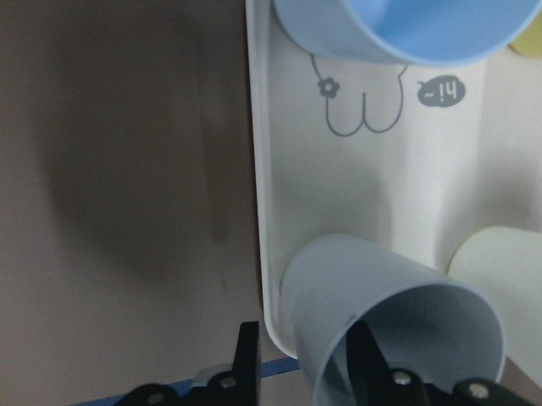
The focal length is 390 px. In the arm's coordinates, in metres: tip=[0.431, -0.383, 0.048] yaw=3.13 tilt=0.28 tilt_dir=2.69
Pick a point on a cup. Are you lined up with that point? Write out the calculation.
Cup: pixel (435, 327)
Spot straight below the gripper: (303, 345)
Gap right in the image ≈ 0.068 m
Gap up in the image ≈ -0.008 m (as if seen from straight overhead; perspective puts the point's pixel above the landing spot)
Image right, in the arm's axes = (cos(yaw), sin(yaw)) = (cos(3.13), sin(3.13)) = (-1.000, 0.012)
Image up, in the arm's axes = (-sin(yaw), cos(yaw)) = (-0.012, -1.000)
Move = gap right × image right + gap up × image up = 0.068 × (-1.000, 0.012) + (-0.008) × (-0.012, -1.000) = (-0.068, 0.009) m
Target = tip + move = (0.431, -0.383) + (-0.068, 0.009) = (0.363, -0.374) m
Distance to move = √((-0.068)² + 0.009²) = 0.069 m
Lined up (within 0.02 m)? 0.069 ≥ 0.02, so no
